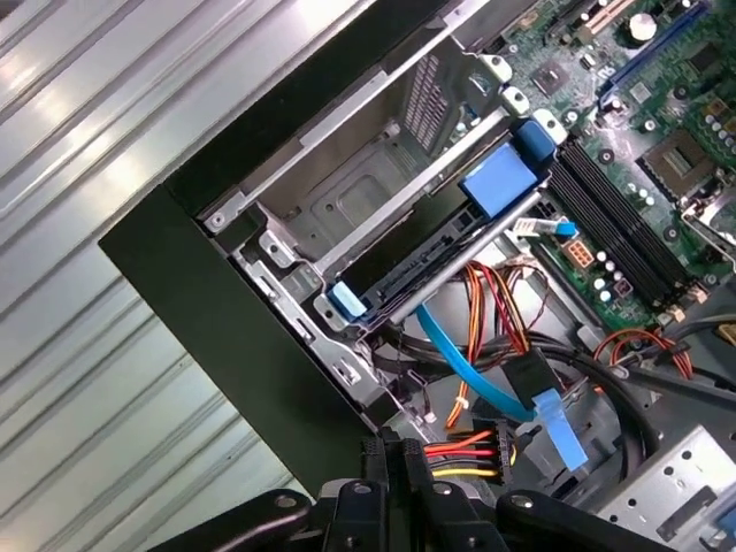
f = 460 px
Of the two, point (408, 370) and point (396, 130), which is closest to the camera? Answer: point (408, 370)
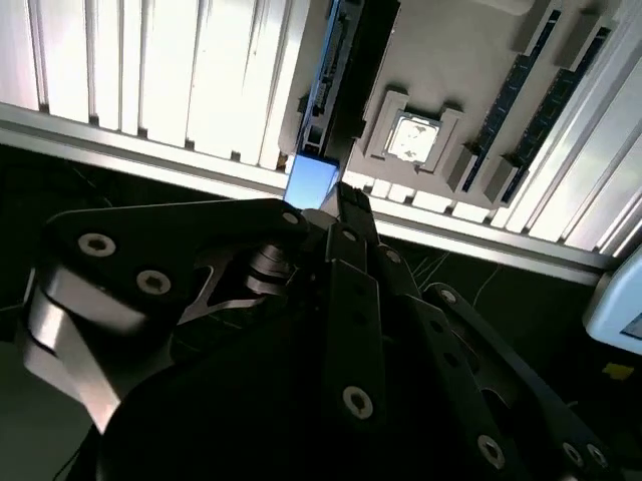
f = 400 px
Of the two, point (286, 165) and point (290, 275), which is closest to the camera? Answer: point (290, 275)
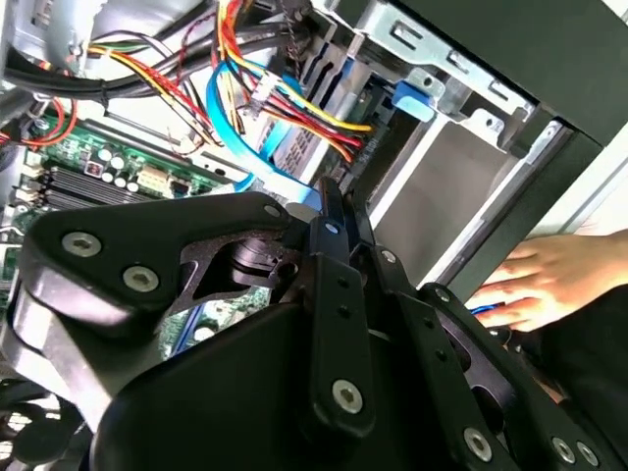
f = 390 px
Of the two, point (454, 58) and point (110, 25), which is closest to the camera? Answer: point (454, 58)
